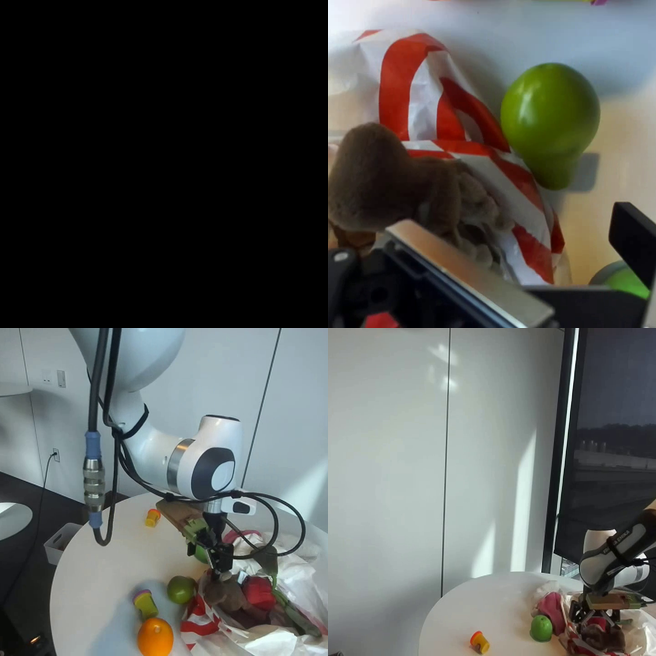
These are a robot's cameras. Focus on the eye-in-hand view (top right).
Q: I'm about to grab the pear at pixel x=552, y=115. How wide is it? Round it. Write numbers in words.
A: Seven centimetres.
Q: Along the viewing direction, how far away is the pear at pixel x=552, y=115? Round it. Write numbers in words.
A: Twenty-one centimetres.
